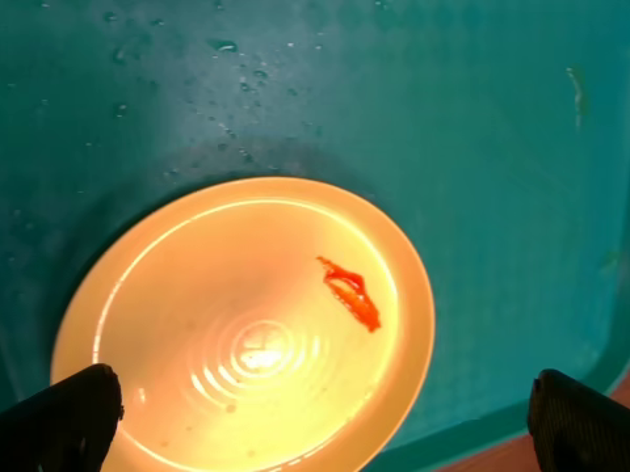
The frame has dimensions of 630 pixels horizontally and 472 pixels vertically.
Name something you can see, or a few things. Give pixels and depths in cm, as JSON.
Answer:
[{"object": "plate", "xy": [246, 341], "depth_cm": 22.2}]

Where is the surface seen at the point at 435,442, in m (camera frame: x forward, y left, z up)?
(0.289, -0.082, -0.142)

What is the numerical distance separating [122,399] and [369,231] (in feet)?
0.48

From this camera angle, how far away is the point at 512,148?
25.3cm

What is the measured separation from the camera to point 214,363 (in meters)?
0.22

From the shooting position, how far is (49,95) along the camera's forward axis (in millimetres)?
171

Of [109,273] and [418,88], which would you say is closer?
[109,273]

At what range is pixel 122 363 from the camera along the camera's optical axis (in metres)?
0.20

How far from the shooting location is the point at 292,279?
22.1cm

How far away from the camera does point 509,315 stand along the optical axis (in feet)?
0.94

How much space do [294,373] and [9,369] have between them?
0.438 feet

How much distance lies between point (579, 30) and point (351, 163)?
0.17 metres

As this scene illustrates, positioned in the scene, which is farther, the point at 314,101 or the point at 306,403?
the point at 306,403

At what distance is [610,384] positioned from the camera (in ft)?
1.06

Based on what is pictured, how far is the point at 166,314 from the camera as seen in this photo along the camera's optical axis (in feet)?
0.67

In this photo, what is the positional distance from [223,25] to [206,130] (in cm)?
4.6

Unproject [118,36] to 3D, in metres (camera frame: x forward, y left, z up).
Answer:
(0.174, 0.080, 0.081)
